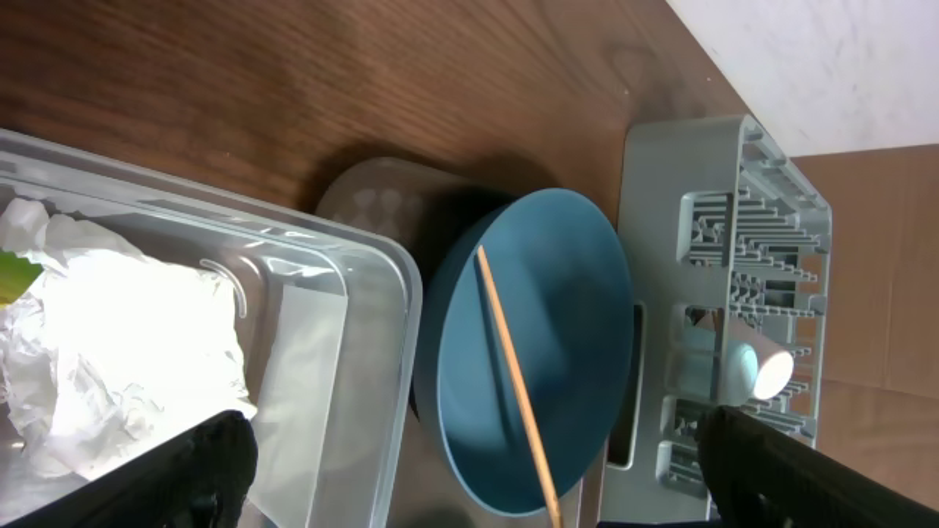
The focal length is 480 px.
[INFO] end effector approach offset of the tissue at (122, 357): 2.3 in
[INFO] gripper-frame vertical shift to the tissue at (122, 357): down by 1.0 in
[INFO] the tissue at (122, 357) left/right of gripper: left
